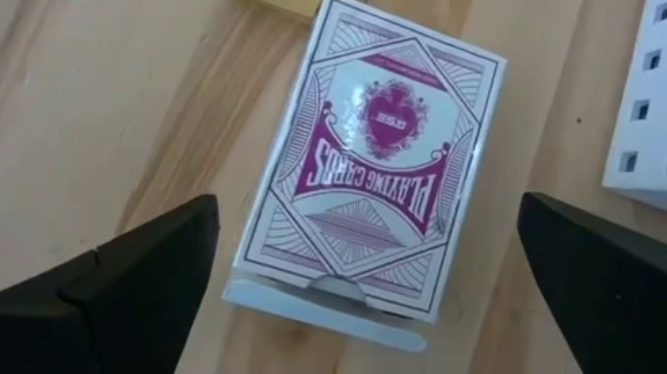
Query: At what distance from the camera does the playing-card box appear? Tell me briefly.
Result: 5.3 inches or so.
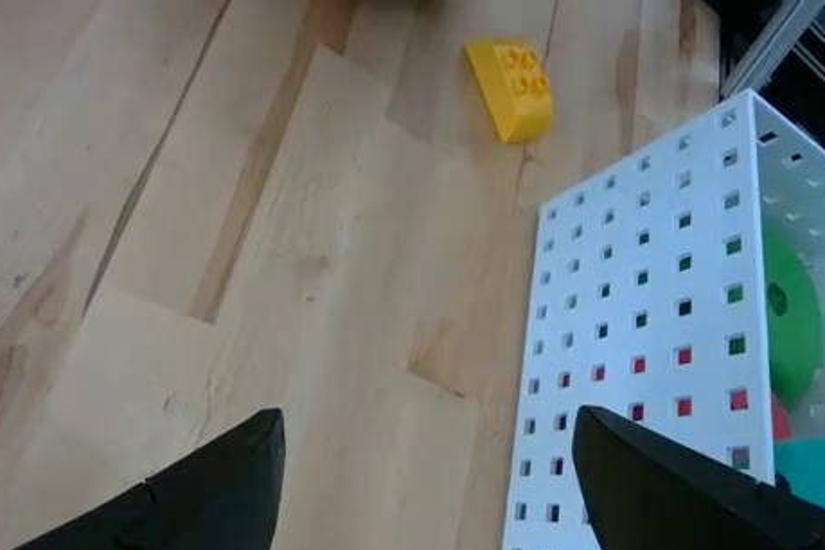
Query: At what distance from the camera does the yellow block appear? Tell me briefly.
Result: 12.6 inches or so.
